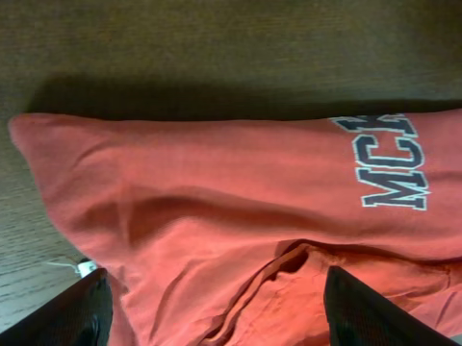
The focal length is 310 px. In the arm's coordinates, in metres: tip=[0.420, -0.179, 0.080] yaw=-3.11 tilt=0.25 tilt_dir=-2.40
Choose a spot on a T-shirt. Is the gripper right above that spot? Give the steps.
T-shirt: pixel (216, 208)
Spot straight below the gripper: (195, 206)
Error right in the image ≈ 0.011 m
Error up in the image ≈ -0.002 m
Image right, in the arm's axes = (cos(yaw), sin(yaw)) = (cos(-3.11), sin(-3.11)) = (-1.000, -0.032)
Image up, in the arm's axes = (-sin(yaw), cos(yaw)) = (0.032, -1.000)
Move = error right × image right + error up × image up = 0.011 × (-1.000, -0.032) + (-0.002) × (0.032, -1.000) = (-0.011, 0.002) m
Target = tip + move = (0.420, -0.179) + (-0.011, 0.002) = (0.409, -0.177) m
Distance to move = √((-0.011)² + 0.002²) = 0.011 m
Lined up (within 0.02 m)? 0.011 < 0.02, so yes
